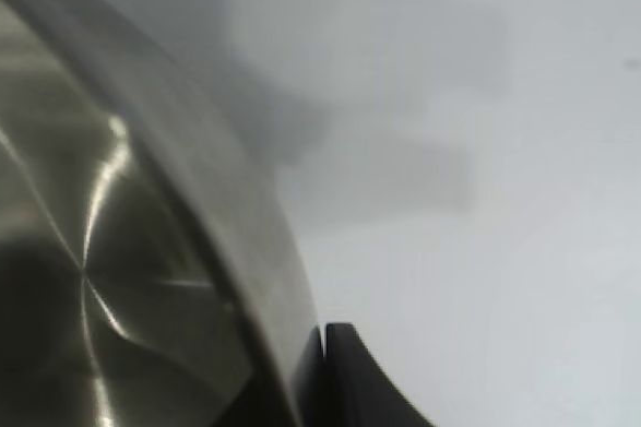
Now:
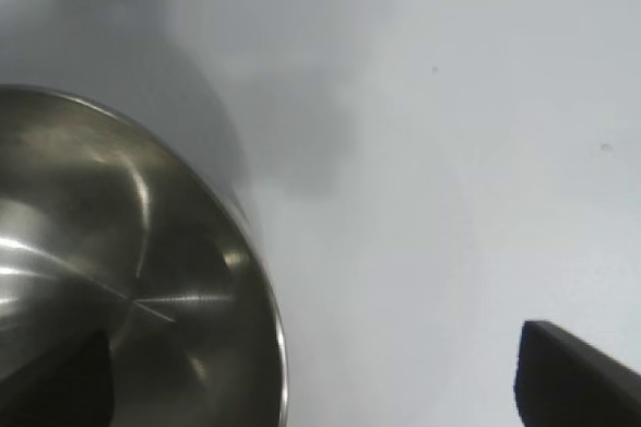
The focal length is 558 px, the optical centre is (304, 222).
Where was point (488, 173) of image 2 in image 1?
[481, 106]
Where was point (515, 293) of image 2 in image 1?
[515, 272]
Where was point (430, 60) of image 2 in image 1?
out of view
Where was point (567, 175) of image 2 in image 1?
[593, 108]
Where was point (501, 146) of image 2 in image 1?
[500, 68]
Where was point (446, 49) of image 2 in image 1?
out of view
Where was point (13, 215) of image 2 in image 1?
out of view
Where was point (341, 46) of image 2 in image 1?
out of view
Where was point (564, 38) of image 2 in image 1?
out of view
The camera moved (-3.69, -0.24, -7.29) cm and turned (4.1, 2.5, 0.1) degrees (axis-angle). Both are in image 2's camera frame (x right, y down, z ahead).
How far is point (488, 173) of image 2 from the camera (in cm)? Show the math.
In image 1: (481, 106)
Lens distortion: small
With the camera's turn undone = (481, 106) rotated by (-4.1, -2.5, -0.1) degrees = (452, 148)
Disparity in x = 452 - 488 = -36 px
Pixels from centre = 452 - 304 = 148 px
Depth = (focal length * move right - pixels from centre * move ahead) / disparity = (558 * (-3.69) - 148 * (-7.29)) / (-36) = (-2059.02 - (-1078.92)) / (-36) = -980.1 / (-36) = 27.2 cm
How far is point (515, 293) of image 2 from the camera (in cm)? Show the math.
In image 1: (515, 272)
Lens distortion: small
With the camera's turn undone = (515, 272) rotated by (-4.1, -2.5, -0.1) degrees = (489, 311)
Disparity in x = 489 - 515 = -26 px
Pixels from centre = 489 - 304 = 185 px
Depth = (focal length * move right - pixels from centre * move ahead) / disparity = (558 * (-3.69) - 185 * (-7.29)) / (-26) = (-2059.02 - (-1348.65)) / (-26) = -710.37 / (-26) = 27.3 cm
